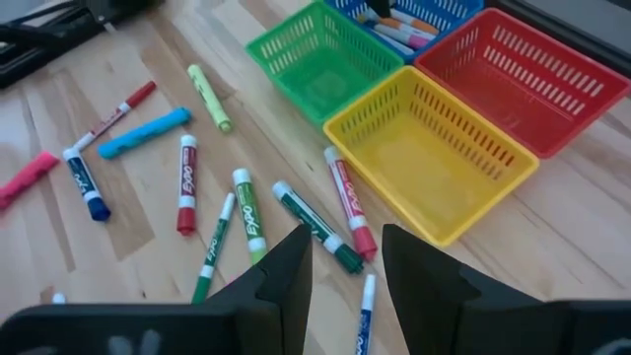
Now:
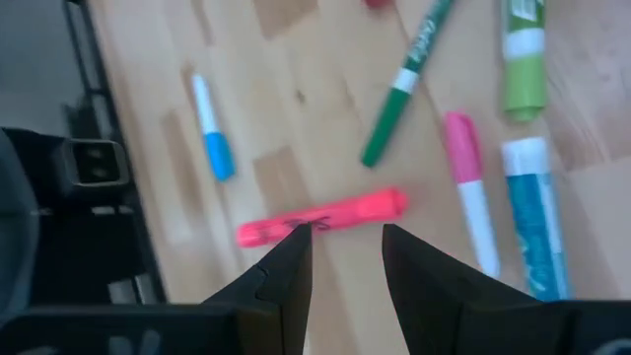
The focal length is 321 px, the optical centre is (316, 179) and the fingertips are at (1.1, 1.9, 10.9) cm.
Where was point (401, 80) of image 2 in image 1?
[204, 271]
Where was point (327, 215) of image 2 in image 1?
out of view
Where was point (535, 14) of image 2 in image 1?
[256, 232]
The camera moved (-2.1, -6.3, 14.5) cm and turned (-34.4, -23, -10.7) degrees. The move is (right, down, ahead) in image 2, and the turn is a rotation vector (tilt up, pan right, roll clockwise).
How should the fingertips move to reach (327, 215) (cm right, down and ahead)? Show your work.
In image 1: out of view, so can't triangulate
Estimated depth ≈ 19.5 cm
Right of the camera = (x − centre x) × depth ÷ focal length = (327 − 316) × 19.5 ÷ 321 = 0.7 cm
Down from the camera = (y − centre y) × depth ÷ focal length = (215 − 179) × 19.5 ÷ 321 = 2.2 cm
Offset = (right, down, depth) − fingertips = (0.7, 2.2, 19.5) − (1.1, 1.9, 10.9) = (-0.4, 0.3, 8.6) cm
Between the fingers? no
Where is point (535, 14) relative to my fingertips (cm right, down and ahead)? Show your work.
In image 1: (256, 232)
Lens distortion: small
Corrected for the turn = (256, 232) rotated by (34.4, 23, 10.7) degrees = (401, 27)
Disparity in x = 401 − 535 = -134 px
Pixels from centre = 401 − 316 = 85 px
Depth = (focal length × move right − pixels from centre × move ahead) ÷ disparity = (321 × (-2.1) − 85 × 14.5) ÷ (-134) = (-674.1 − 1232.5) ÷ (-134) = -1906.6 ÷ (-134) = 14.2 cm
Right of the camera ≈ 9.8 cm
Down from the camera ≈ -7.4 cm
Offset = (right, down, depth) − fingertips = (9.8, -7.4, 14.2) − (1.1, 1.9, 10.9) = (8.7, -9.3, 3.3) cm
Between the fingers? no
